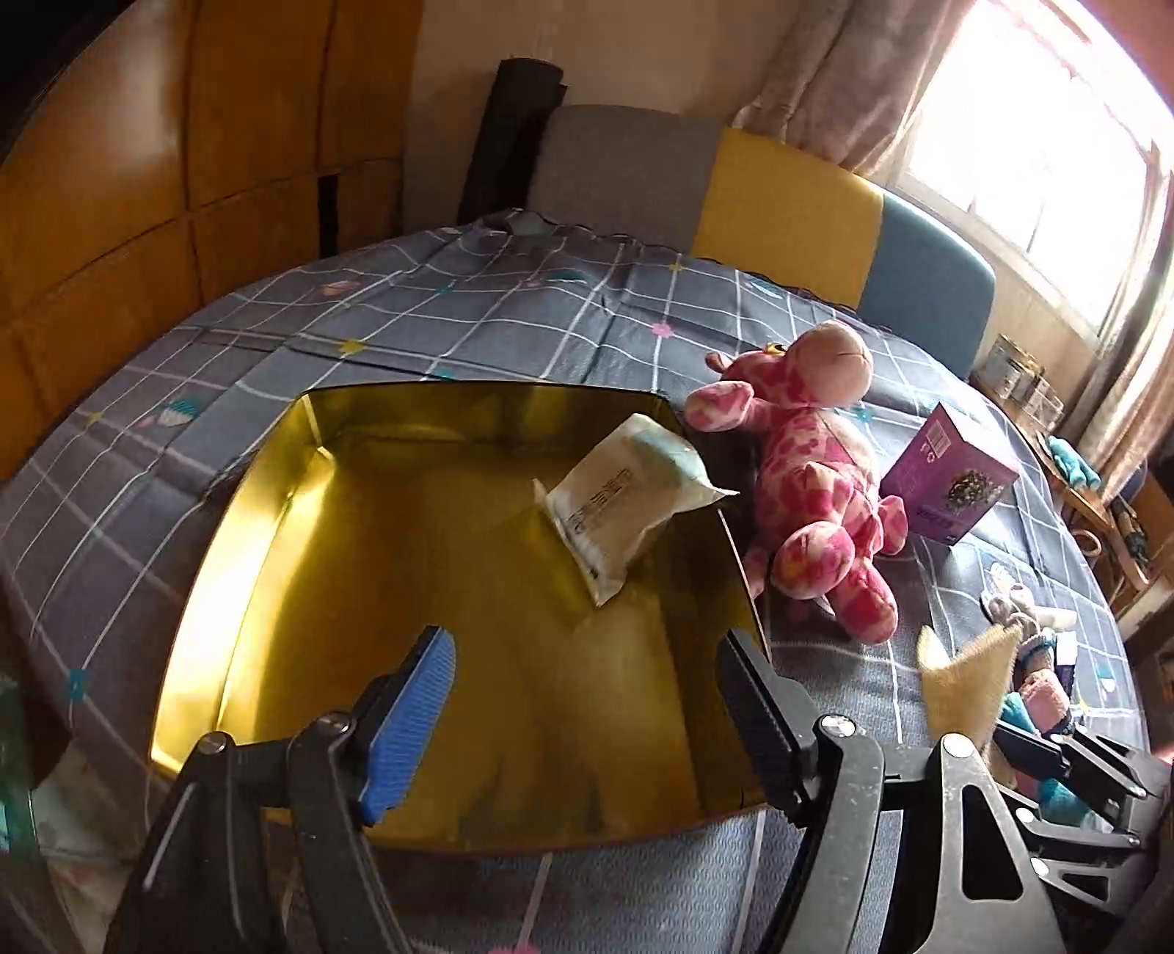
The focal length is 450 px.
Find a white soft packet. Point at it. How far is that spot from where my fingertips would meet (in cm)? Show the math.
Where the fingertips would meet: at (582, 630), depth ≈ 13.1 cm
White soft packet: at (624, 500), depth ≈ 25.6 cm
Ahead = object depth − fingertip depth = 25.6 − 13.1 = 12.5 cm
Right of the fingertips ≈ 2.4 cm
Down from the fingertips ≈ -4.2 cm
Straight-line distance = √(ahead² + right² + down²) = √(12.5² + 2.4² + (-4.2)²) = 13.4 cm
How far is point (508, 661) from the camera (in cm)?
22.3
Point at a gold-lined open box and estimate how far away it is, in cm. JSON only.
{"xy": [243, 529], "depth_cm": 21.2}
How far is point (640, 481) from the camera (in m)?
0.257
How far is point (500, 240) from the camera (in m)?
0.739
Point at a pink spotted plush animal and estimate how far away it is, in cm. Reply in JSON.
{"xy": [815, 470], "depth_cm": 24.2}
